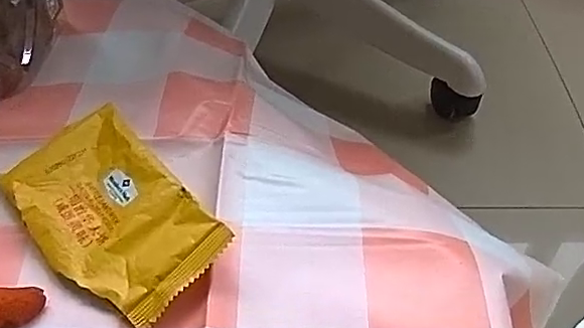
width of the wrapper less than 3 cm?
No
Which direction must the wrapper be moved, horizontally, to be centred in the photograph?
Right
